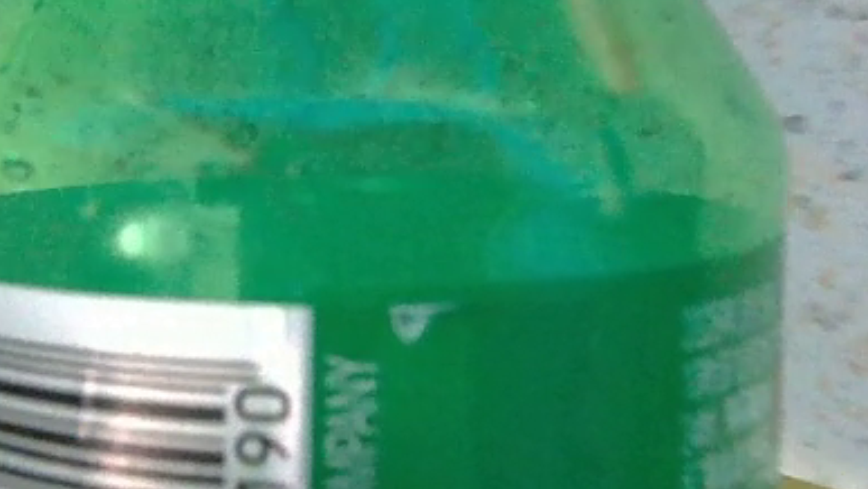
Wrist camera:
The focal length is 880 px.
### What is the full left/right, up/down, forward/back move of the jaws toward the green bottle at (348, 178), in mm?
right 1 / up 51 / back 27

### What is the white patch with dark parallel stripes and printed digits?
It is a barcode.

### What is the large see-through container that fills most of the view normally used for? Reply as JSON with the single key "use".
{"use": "holding drinks"}

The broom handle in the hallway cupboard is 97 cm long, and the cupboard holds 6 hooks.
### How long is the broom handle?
97 cm

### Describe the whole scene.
A translucent green bottle with a green label fills most of this blurry close-up. The label carries a barcode and pale printed text. A light, speckled surface shows behind it on the right.

